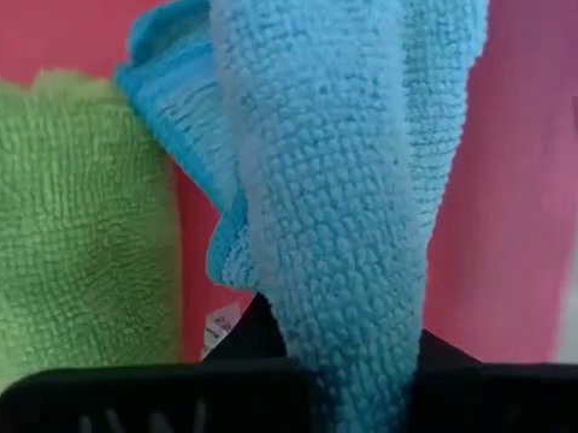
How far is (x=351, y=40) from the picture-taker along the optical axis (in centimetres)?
6.7

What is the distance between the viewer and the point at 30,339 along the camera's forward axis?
92mm

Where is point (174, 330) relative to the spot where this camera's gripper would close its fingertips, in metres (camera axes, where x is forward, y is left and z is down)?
(0.004, 0.040, 0.014)

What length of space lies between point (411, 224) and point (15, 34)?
12.5cm

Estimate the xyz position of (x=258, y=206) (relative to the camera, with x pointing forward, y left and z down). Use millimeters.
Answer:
(68, 5, -2)

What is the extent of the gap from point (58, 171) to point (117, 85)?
1.02 inches

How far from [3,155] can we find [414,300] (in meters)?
0.092

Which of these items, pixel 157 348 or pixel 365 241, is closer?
pixel 365 241

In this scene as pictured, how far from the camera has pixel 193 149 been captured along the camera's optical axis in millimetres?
90

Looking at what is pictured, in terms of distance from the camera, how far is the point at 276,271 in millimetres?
66

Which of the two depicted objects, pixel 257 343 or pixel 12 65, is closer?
pixel 257 343

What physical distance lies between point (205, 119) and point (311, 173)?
0.036 m

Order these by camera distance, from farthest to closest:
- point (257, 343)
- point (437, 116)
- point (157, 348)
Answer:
point (157, 348)
point (437, 116)
point (257, 343)

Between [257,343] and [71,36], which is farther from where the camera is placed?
[71,36]

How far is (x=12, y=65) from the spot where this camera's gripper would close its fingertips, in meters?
0.111

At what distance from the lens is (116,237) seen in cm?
10.0

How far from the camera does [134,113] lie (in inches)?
3.83

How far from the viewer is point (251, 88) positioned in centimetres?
6.6

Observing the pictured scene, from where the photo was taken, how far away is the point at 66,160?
0.091 meters

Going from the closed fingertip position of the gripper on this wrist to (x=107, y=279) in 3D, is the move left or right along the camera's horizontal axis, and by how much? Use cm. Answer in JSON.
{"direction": "left", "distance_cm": 5.4}

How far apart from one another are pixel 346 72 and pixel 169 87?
0.046 metres

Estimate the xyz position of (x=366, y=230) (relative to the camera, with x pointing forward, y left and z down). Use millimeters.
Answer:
(65, -13, 2)

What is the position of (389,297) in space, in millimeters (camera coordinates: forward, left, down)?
(65, -16, 13)

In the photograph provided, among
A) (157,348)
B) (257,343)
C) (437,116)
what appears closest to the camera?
(257,343)

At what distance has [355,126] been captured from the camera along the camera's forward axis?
2.57 inches

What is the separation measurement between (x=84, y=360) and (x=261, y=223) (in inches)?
2.69
